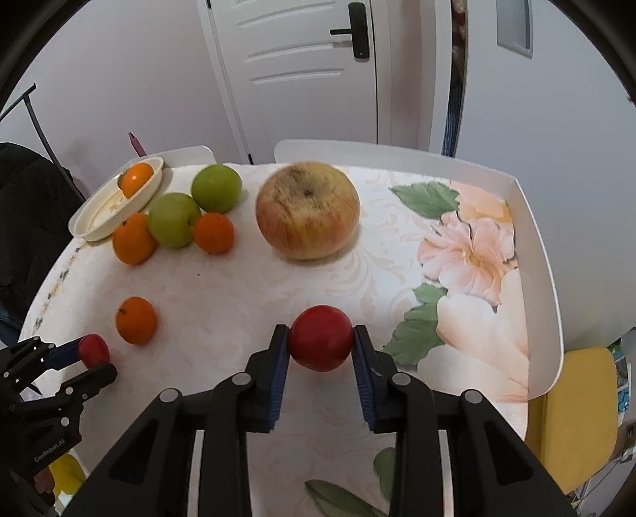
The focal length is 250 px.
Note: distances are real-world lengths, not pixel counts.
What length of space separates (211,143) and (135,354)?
1239 millimetres

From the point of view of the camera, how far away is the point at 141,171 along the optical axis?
258 millimetres

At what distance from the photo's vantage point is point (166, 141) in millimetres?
803

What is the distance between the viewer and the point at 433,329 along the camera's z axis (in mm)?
137

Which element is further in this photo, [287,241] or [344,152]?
[344,152]

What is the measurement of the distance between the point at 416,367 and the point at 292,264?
11.2 cm

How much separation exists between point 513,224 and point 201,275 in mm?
280

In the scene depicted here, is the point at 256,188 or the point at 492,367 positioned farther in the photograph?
the point at 256,188

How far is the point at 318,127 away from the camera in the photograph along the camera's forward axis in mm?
1031

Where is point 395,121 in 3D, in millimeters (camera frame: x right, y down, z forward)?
(330, -647, 872)

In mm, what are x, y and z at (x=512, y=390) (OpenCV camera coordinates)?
(116, 72, 98)

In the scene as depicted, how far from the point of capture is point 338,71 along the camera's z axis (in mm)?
765

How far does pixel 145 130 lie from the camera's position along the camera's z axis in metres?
0.68

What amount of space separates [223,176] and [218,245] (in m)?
0.07

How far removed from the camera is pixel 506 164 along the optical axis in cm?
21.8

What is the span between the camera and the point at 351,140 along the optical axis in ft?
3.38

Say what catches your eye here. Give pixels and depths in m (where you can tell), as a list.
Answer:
- big yellow-red apple (308, 211): 0.138 m
- white door (302, 60)
